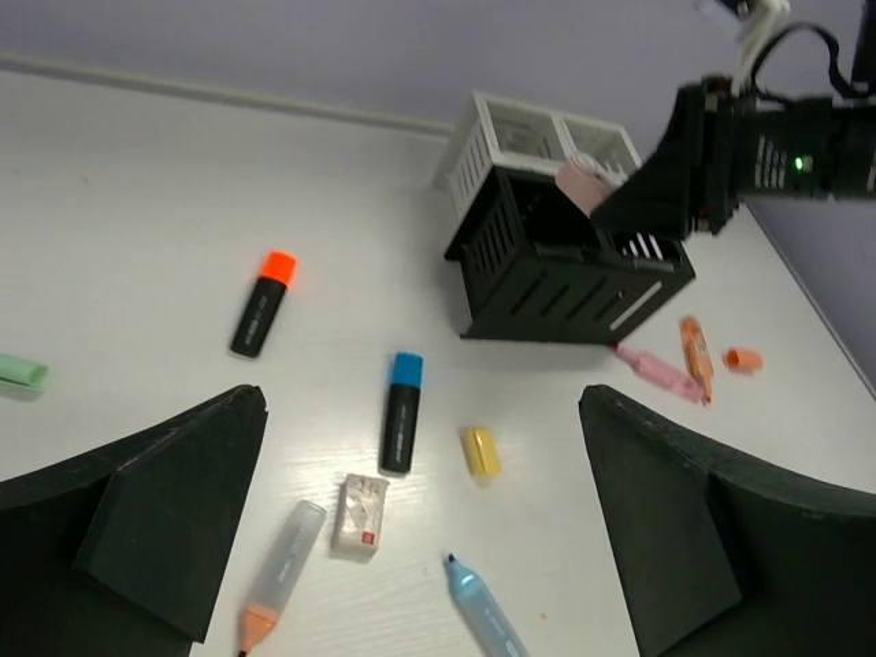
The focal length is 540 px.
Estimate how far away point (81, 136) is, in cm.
49.2
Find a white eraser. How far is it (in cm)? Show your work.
Location: (363, 497)
Edge pixels: (353, 554), (366, 476)
Apparent span = √((366 - 353)² + (554 - 476)²) = 79 px
True span ≈ 5.5 cm
Depth = focal length × true span / apparent span = 540 × 5.5 / 79 = 37.6 cm
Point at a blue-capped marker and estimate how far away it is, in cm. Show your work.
Location: (400, 412)
Edge pixels: (394, 471), (408, 354)
Apparent span = √((408 - 394)² + (471 - 354)²) = 118 px
True span ≈ 10.3 cm
Depth = focal length × true span / apparent span = 540 × 10.3 / 118 = 47.1 cm
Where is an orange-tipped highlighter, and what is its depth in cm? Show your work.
Location: (275, 576)
Edge pixels: (258, 571), (293, 587)
Apparent span = √((293 - 258)² + (587 - 571)²) = 38 px
True span ≈ 2.6 cm
Depth = focal length × true span / apparent span = 540 × 2.6 / 38 = 36.9 cm
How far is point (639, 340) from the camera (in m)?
0.61
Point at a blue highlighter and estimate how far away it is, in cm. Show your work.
Location: (482, 617)
Edge pixels: (464, 620), (494, 601)
Apparent span = √((494 - 464)² + (620 - 601)²) = 36 px
True span ≈ 2.5 cm
Depth = focal length × true span / apparent span = 540 × 2.5 / 36 = 37.5 cm
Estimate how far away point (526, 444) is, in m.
0.48
